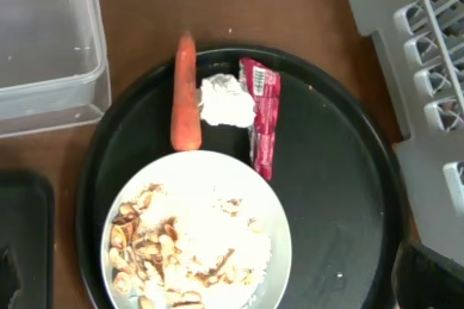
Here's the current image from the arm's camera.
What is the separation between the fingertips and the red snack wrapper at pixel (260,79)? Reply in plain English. Distance from the claw tips to the red snack wrapper is estimated at 36.6 centimeters.
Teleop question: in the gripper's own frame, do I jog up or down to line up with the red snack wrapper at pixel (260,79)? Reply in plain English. In the gripper frame, pointing straight at the red snack wrapper at pixel (260,79) requires the gripper to move down.
